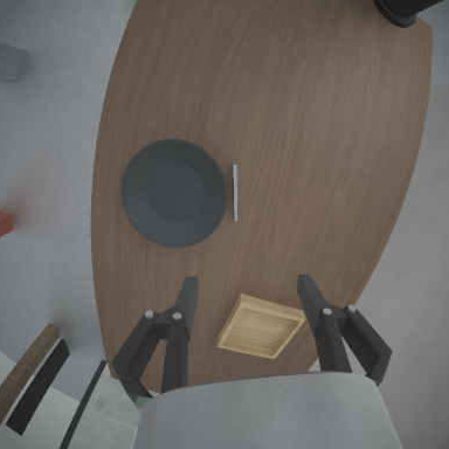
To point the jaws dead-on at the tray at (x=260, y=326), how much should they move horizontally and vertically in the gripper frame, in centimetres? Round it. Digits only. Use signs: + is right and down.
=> [4, 25]
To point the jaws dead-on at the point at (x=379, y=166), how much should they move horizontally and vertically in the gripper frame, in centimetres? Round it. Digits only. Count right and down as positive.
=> [23, -7]
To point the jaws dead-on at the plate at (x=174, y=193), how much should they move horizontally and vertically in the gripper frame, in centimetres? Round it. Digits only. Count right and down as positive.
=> [-10, -1]
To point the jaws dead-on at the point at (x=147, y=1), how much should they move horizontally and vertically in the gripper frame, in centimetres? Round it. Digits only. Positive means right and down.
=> [-15, -34]
